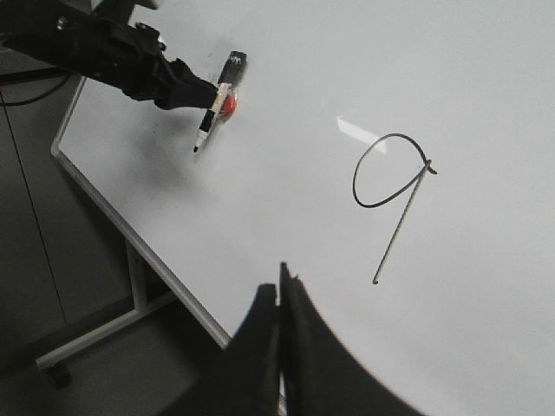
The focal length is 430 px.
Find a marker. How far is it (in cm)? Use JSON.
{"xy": [234, 67], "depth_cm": 54.3}
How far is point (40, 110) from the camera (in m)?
0.87
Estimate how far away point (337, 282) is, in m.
0.43
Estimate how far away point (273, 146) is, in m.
0.51
